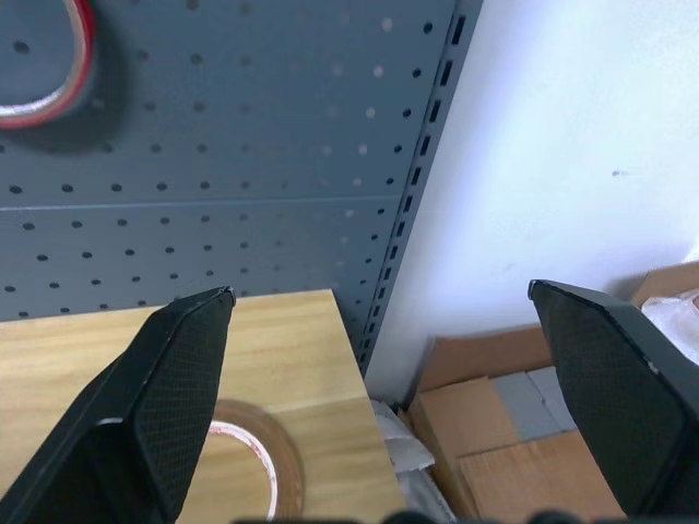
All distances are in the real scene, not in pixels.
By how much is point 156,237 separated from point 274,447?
158 mm

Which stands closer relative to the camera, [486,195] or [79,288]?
[79,288]

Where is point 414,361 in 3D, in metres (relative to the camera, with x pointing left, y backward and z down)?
(-0.110, -0.681, 0.156)

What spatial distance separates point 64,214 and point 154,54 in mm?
119

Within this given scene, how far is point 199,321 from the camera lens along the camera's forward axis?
0.083 meters

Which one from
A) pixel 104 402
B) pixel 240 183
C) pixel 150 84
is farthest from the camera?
pixel 240 183

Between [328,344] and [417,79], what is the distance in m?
0.199

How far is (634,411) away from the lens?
6.8 cm

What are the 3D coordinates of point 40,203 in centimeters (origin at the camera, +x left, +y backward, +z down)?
(17.8, -25.1, -3.5)

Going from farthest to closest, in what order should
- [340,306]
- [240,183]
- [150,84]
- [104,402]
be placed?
1. [340,306]
2. [240,183]
3. [150,84]
4. [104,402]

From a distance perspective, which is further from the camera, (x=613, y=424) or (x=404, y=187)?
(x=404, y=187)

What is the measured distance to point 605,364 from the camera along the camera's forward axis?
76mm

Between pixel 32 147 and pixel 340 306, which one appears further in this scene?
pixel 340 306

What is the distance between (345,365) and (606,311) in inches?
10.29

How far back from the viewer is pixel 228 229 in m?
0.304

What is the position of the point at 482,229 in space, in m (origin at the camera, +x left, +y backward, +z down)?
(-0.147, -0.461, -0.035)

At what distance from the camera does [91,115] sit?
219mm

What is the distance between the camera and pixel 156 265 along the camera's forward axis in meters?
0.310

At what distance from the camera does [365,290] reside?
0.404 meters

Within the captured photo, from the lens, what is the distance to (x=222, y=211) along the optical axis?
290 millimetres

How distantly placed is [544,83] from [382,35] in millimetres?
170

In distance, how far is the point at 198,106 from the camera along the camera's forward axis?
232 mm

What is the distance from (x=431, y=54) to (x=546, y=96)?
0.149 m
